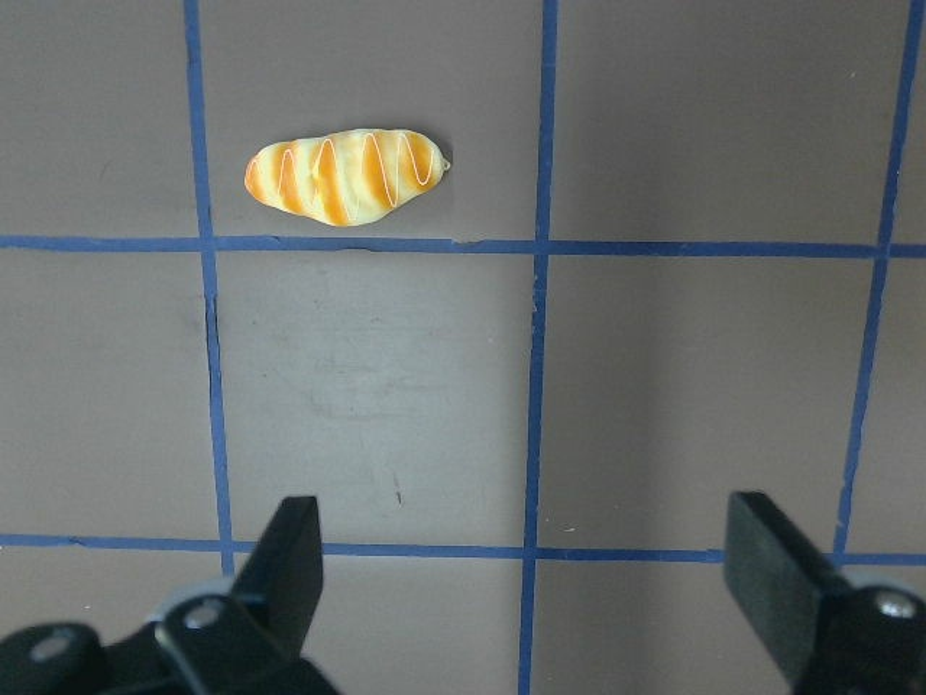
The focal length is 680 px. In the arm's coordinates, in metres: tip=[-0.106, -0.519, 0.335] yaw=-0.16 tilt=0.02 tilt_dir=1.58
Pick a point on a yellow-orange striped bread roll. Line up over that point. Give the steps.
Yellow-orange striped bread roll: at (342, 180)
Spot straight below the gripper: (503, 310)
Gap right in the picture: about -0.104 m
Gap up in the picture: about 0.093 m
Picture right, in the arm's axes = (cos(yaw), sin(yaw)) = (cos(-0.16), sin(-0.16)) = (0.987, -0.159)
Picture up, in the arm's axes = (-sin(yaw), cos(yaw)) = (0.159, 0.987)
Move = gap right * picture right + gap up * picture up = -0.104 * (0.987, -0.159) + 0.093 * (0.159, 0.987) = (-0.088, 0.108) m
Goal = tip + move = (-0.106, -0.519) + (-0.088, 0.108) = (-0.194, -0.411) m
Length of the move = sqrt((-0.088)^2 + 0.108^2) = 0.139 m
Lined up to begin with (within 0.02 m)? 0.139 >= 0.02, so no
